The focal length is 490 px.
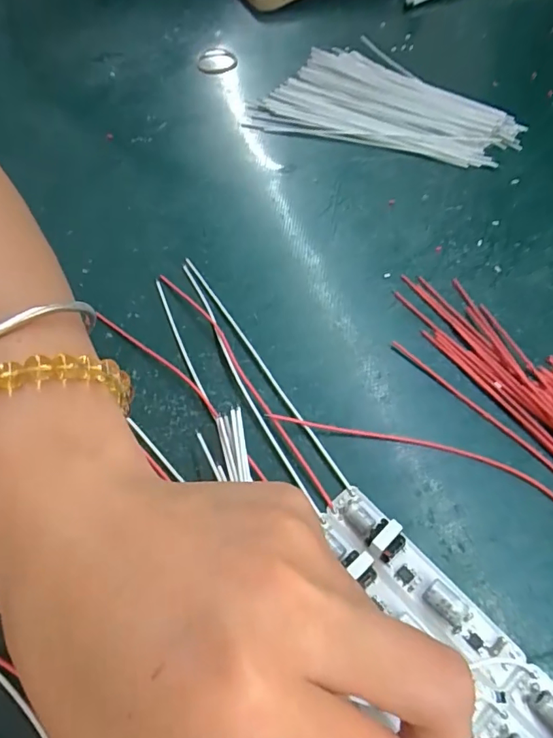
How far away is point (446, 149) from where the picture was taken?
27.2 centimetres

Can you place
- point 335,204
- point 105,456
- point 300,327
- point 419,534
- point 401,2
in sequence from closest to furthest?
1. point 105,456
2. point 419,534
3. point 300,327
4. point 335,204
5. point 401,2

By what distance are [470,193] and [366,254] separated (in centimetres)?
7.0

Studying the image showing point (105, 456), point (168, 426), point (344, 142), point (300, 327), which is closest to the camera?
point (105, 456)

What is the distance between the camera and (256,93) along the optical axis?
0.317 m

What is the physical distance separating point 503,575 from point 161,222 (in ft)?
0.750

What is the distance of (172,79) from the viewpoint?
1.085ft

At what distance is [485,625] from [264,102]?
0.306m

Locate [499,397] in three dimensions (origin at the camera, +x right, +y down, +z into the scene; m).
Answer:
(0.090, 0.012, 0.197)

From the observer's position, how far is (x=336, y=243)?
9.84 inches

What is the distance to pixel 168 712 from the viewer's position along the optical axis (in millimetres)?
89

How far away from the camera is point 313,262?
0.794ft

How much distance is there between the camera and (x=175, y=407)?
0.673 feet

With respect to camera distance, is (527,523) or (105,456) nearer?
(105,456)

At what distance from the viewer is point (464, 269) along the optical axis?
0.234 metres

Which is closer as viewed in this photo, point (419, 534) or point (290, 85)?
point (419, 534)

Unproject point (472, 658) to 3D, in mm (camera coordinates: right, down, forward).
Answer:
(61, 90, 151)

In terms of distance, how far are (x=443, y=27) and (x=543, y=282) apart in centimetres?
25.2

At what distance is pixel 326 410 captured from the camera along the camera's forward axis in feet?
0.661

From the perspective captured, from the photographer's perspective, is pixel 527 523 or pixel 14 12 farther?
pixel 14 12

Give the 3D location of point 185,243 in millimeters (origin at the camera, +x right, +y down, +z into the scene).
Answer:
(-48, -66, 258)

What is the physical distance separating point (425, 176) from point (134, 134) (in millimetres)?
181

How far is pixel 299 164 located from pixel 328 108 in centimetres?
5.2
